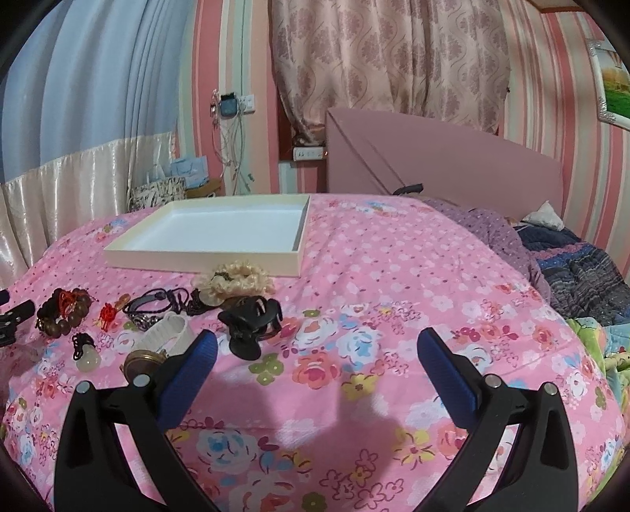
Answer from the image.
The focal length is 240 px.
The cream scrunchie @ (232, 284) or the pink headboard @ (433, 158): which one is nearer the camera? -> the cream scrunchie
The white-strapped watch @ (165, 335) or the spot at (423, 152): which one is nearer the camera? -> the white-strapped watch @ (165, 335)
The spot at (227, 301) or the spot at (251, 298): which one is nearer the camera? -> the spot at (251, 298)
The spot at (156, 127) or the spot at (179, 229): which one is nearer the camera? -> the spot at (179, 229)
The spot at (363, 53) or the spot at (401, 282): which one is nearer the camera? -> the spot at (401, 282)
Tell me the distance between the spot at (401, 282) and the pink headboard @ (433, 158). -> 1.070m
